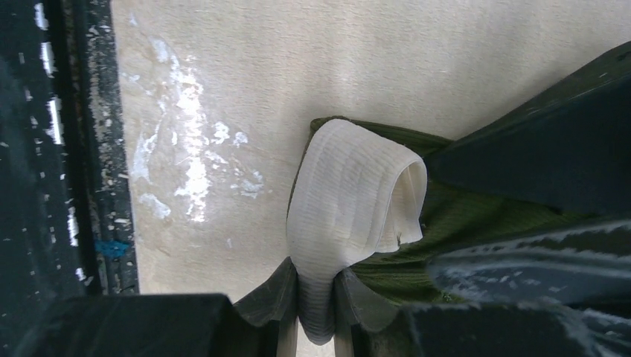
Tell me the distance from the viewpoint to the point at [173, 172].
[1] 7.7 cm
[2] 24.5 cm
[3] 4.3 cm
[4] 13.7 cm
[4]
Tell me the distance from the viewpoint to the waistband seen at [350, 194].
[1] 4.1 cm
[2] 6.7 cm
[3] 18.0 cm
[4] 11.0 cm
[4]
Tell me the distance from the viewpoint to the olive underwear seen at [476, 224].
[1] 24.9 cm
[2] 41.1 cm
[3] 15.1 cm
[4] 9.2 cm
[3]
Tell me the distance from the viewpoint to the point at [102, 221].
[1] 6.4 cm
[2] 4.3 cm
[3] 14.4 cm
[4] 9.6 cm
[3]
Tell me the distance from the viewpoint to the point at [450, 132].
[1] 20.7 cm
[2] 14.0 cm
[2]
